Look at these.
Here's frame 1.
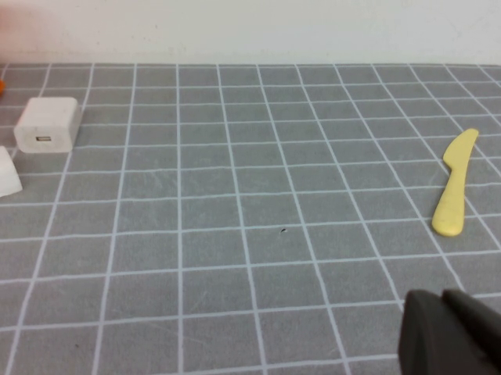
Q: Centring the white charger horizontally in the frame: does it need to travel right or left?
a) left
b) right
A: b) right
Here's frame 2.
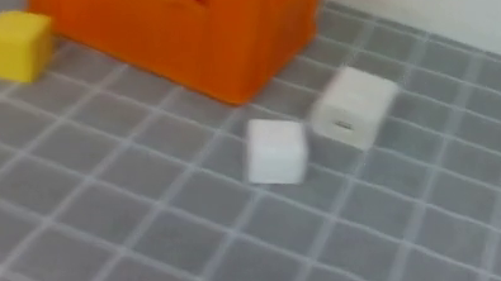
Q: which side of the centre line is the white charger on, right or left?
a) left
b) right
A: b) right
